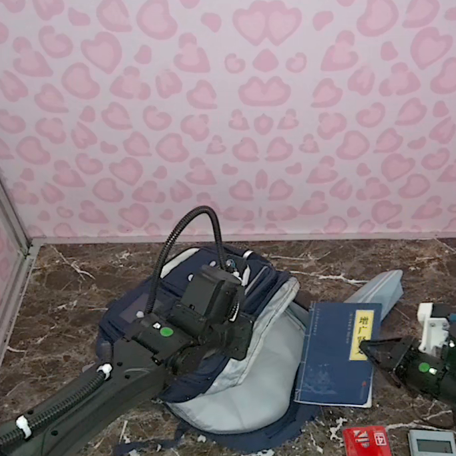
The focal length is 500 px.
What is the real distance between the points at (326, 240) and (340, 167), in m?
0.190
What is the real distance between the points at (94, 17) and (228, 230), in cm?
55.6
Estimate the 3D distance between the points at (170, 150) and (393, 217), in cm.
56.5
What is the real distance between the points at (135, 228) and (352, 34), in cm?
66.1
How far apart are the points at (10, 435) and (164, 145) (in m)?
0.754
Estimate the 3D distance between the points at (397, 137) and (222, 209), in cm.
42.3
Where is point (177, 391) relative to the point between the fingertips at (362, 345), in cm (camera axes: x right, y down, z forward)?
-31.7, 9.3, 7.1
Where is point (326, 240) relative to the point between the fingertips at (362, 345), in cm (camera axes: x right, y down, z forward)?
1.1, -20.9, 39.5
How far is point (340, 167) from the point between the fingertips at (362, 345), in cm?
45.8
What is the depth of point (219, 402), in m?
0.930
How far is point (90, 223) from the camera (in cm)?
123.2
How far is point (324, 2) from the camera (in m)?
0.864
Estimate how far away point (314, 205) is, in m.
1.202
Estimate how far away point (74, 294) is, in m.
1.133
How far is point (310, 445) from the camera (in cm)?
90.2
